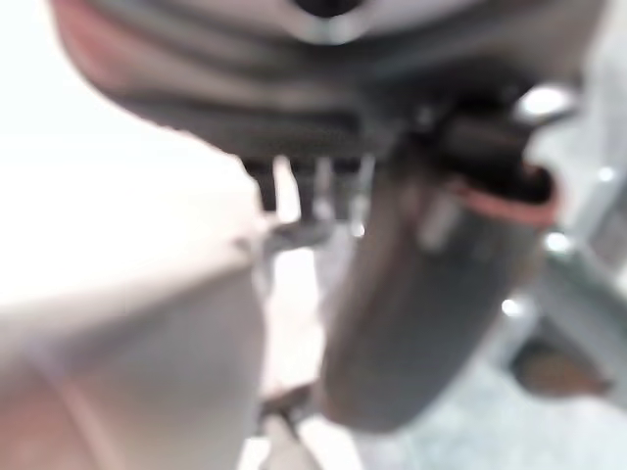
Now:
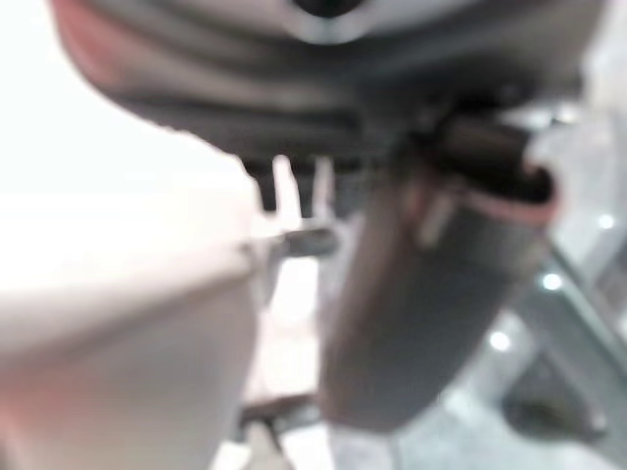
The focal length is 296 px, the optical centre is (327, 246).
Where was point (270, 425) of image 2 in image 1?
[286, 416]
